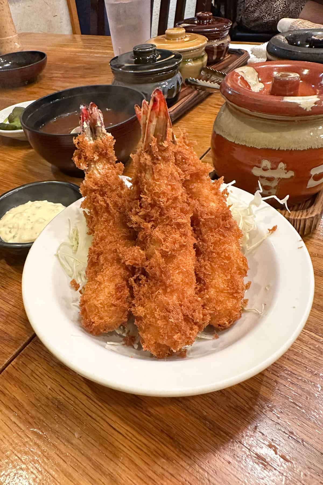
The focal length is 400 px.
Q1. Based on this photo, what's the distance between the condiment container lid at column 146, row 61 and the white ceramic plate at column 204, row 357? (in cm)
A1. The actual distance between the condiment container lid at column 146, row 61 and the white ceramic plate at column 204, row 357 is close to 38.7cm.

Q2. How far from the camera would you say the white ceramic plate at column 204, row 357 is? (in cm)
A2. The white ceramic plate at column 204, row 357 appears at a camera distance of 26.7cm.

Q3. the depth at the point at column 252, row 275? (in cm)
A3. Seen from the camera, the point at column 252, row 275 lies at a depth of 32.5cm.

